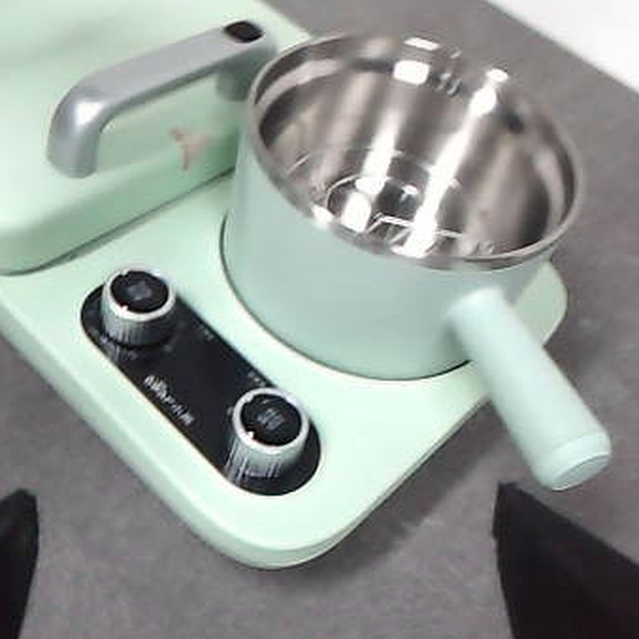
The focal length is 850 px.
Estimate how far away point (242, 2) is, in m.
0.517
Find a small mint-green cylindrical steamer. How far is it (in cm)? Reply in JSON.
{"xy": [408, 191], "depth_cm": 44.5}
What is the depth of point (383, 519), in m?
0.417
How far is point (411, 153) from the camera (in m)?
0.443
